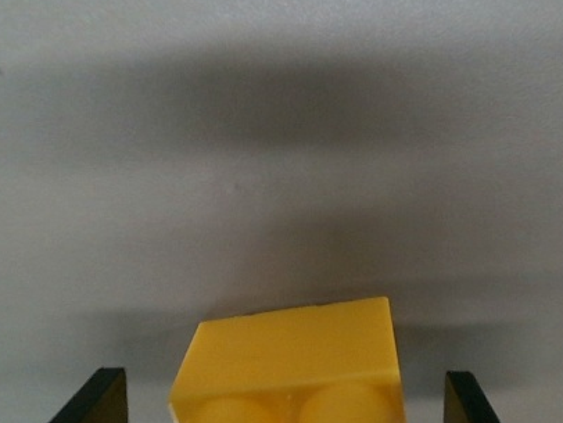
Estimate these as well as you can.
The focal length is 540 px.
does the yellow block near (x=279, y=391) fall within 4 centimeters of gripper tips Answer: yes
